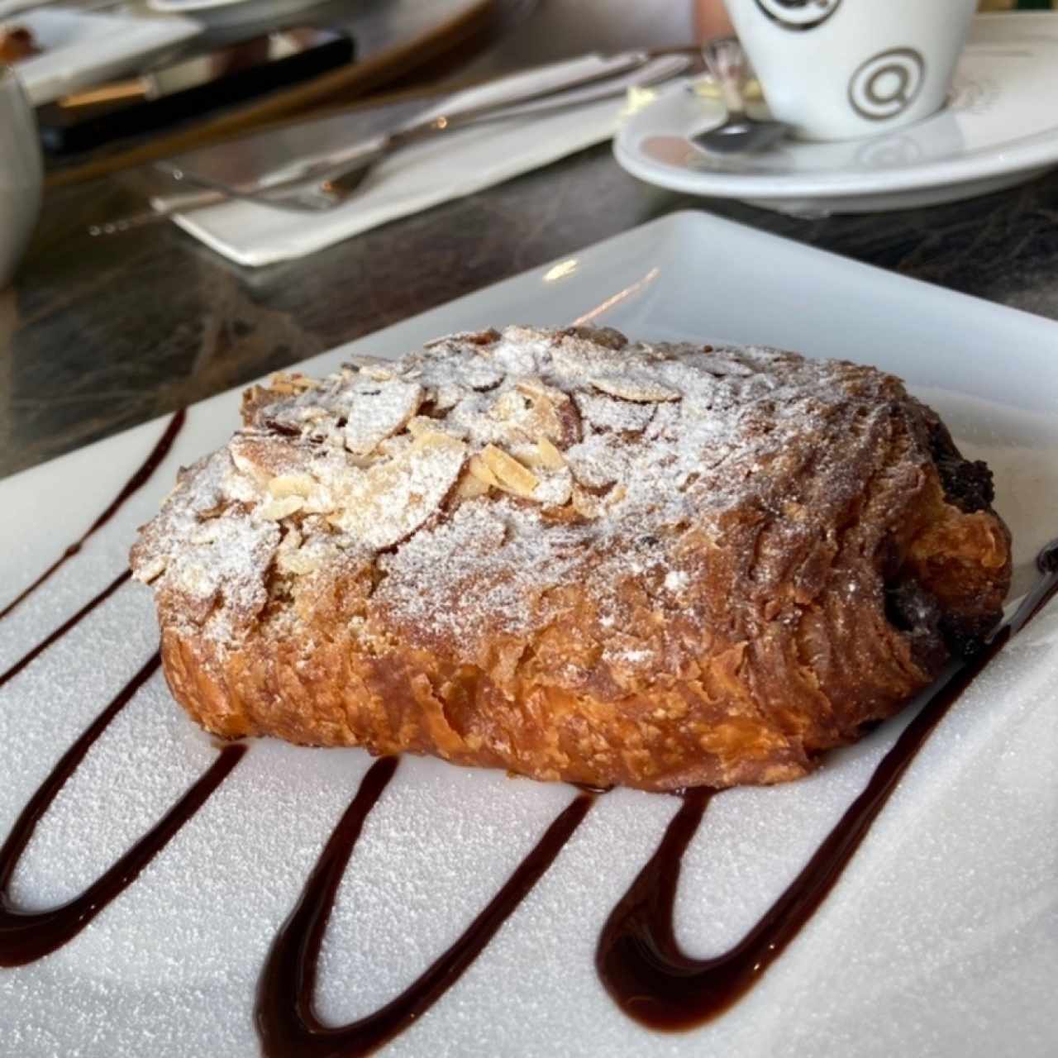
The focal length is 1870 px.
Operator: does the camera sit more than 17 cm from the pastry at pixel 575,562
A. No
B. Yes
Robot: B
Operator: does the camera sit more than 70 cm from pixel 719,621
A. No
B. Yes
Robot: A
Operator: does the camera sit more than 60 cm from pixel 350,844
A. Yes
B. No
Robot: B
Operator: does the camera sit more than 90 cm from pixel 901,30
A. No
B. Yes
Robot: A
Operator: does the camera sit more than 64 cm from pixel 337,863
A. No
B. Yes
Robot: A
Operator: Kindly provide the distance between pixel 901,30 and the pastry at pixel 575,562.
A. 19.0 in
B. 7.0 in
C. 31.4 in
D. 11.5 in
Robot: B
